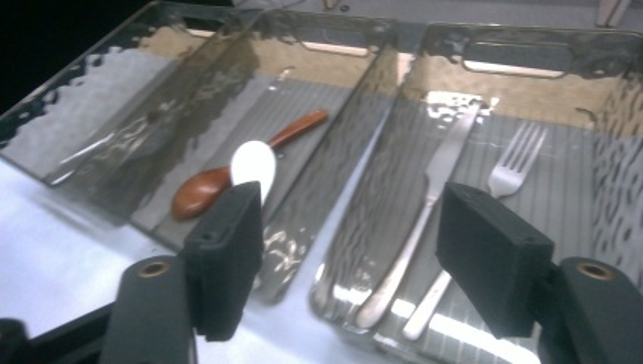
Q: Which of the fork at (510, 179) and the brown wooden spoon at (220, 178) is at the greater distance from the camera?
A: the brown wooden spoon
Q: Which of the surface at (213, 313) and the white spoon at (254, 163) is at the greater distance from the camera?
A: the white spoon at (254, 163)
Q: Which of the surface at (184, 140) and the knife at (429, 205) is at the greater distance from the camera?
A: the surface at (184, 140)
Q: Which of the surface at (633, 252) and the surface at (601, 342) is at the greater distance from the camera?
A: the surface at (633, 252)
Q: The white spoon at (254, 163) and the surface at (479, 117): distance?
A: around 0.216 m
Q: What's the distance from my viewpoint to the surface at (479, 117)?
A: around 0.310 m
